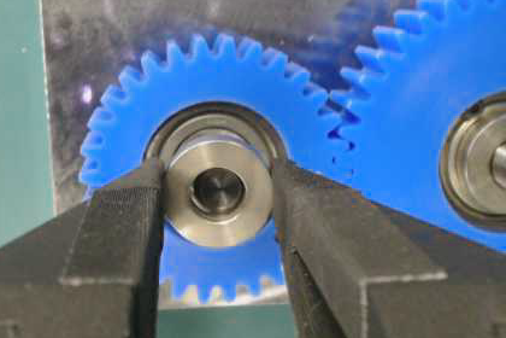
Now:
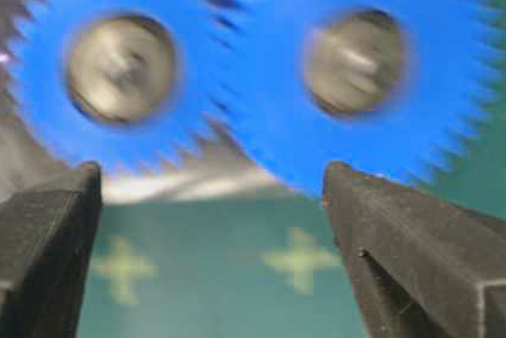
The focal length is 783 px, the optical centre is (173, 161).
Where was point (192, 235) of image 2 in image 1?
out of view
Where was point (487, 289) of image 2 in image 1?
on the gripper
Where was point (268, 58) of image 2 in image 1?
[393, 153]
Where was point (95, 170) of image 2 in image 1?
on the gripper
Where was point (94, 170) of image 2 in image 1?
on the gripper
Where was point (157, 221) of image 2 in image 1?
[247, 328]
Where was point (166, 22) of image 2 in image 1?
[265, 111]
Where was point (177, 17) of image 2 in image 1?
[279, 105]
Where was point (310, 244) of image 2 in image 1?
out of view
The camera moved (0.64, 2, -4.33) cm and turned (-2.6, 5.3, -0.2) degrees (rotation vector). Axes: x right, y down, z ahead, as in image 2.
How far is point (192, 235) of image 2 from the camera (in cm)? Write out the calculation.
Match in image 1: out of view, so can't triangulate
Depth by eye ≈ 30.9 cm
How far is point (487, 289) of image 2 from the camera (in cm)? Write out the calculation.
Match in image 1: it moves with the camera, so can't triangulate
Depth by eye ≈ 9.0 cm
